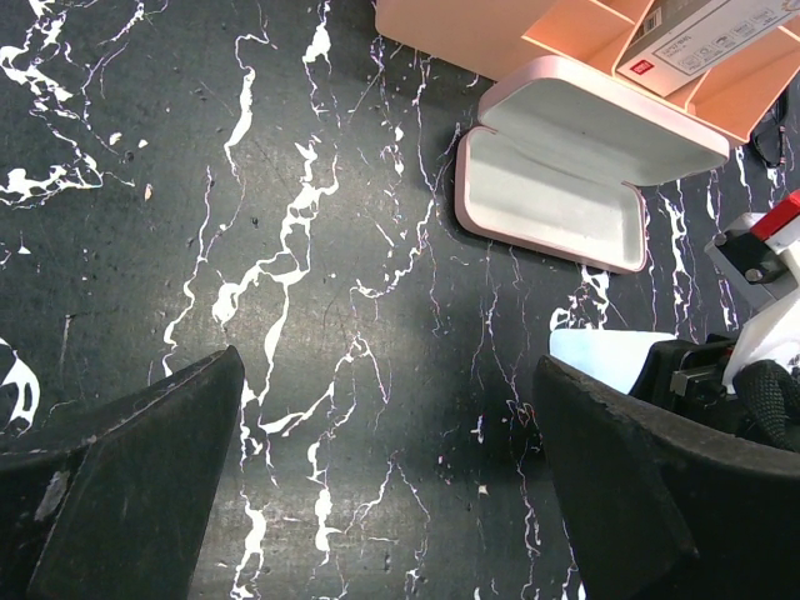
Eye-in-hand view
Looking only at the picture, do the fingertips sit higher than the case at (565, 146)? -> no
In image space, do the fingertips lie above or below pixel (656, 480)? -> above
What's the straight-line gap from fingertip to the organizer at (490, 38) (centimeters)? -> 25.0
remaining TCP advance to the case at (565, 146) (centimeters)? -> 21.0
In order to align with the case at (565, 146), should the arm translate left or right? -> right
